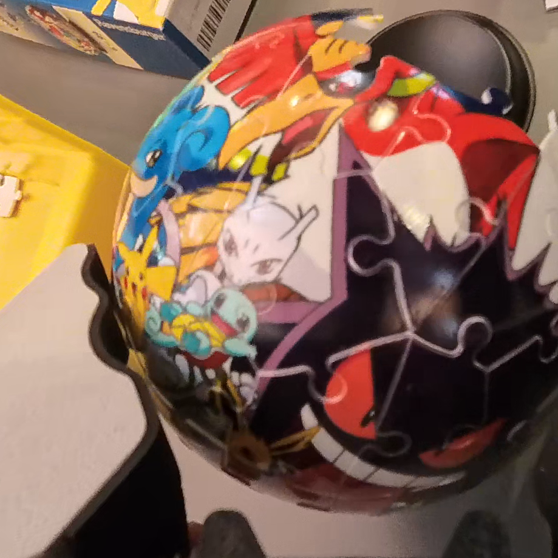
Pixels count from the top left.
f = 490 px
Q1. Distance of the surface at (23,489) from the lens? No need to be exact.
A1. ~7 centimeters

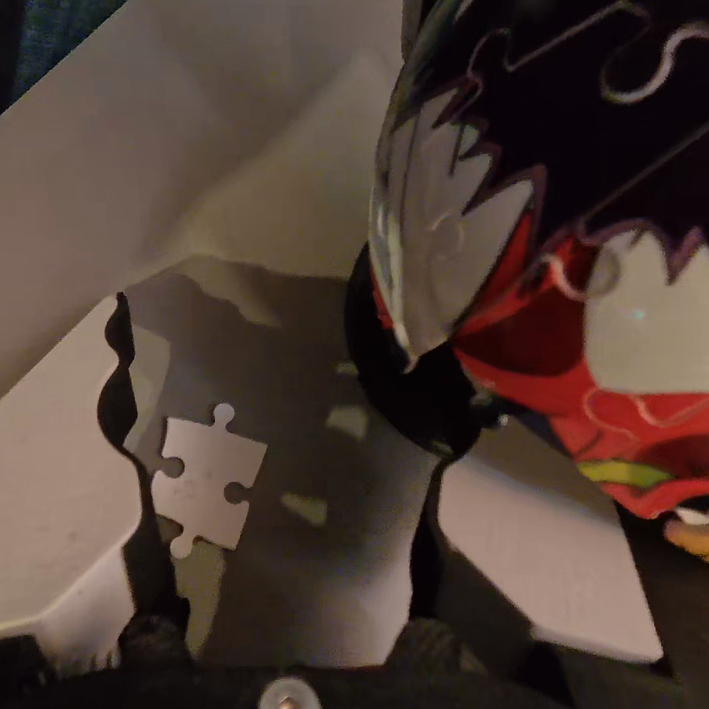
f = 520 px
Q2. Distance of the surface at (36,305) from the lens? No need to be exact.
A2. ~14 centimeters

